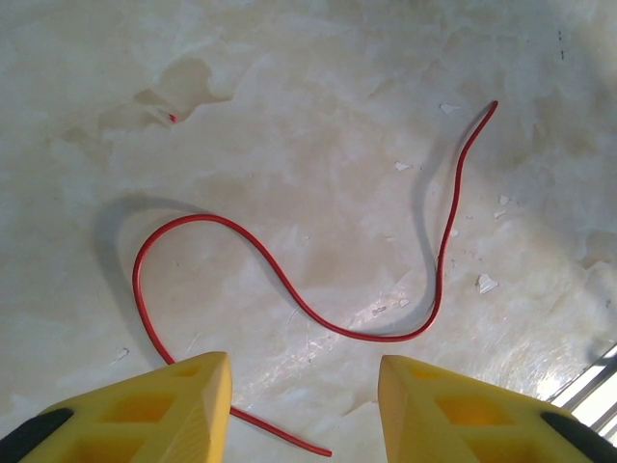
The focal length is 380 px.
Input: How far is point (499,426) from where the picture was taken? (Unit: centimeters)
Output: Roughly 6.0cm.
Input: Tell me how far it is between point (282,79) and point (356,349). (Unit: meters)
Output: Around 0.154m, point to point.
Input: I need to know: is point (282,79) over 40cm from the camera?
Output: No.
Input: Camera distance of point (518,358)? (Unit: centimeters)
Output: It's 25.5cm away.
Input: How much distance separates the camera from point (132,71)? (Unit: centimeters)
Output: The camera is 17.7cm from point (132,71).
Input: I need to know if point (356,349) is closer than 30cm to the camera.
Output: Yes.
